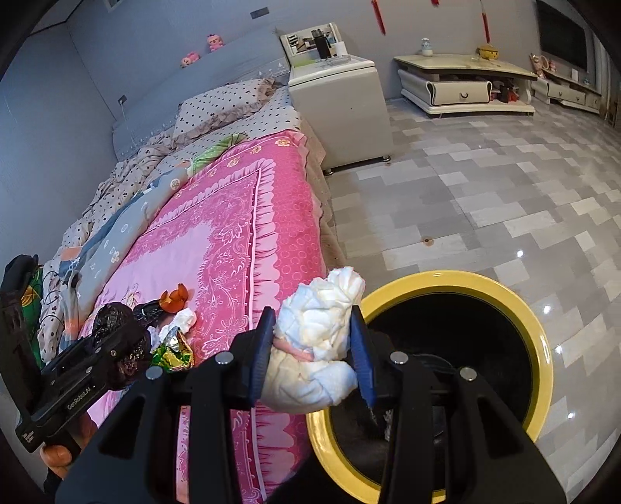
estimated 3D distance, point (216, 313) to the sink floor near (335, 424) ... not visible
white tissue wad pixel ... (314, 349)
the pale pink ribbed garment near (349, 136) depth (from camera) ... not in the image
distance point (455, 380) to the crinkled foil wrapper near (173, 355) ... 360 millimetres
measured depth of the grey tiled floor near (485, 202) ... 903 millimetres
